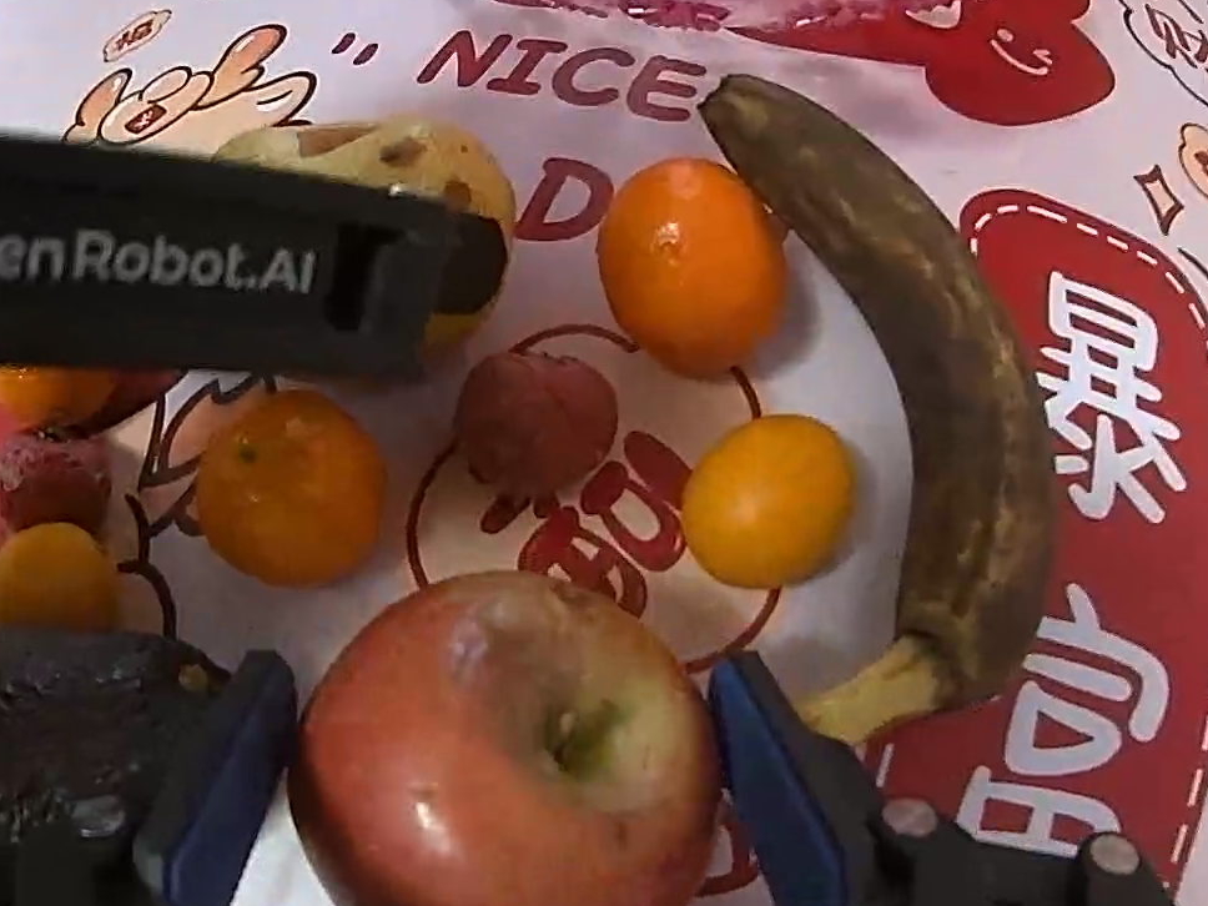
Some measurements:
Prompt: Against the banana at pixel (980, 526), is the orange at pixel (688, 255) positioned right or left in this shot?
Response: Left.

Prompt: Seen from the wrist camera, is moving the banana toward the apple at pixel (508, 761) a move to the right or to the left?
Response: Left.

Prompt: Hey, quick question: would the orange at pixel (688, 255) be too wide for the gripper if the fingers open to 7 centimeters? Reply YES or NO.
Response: NO.

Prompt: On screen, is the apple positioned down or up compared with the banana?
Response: Down.

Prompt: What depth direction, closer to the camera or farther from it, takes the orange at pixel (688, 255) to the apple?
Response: Closer.

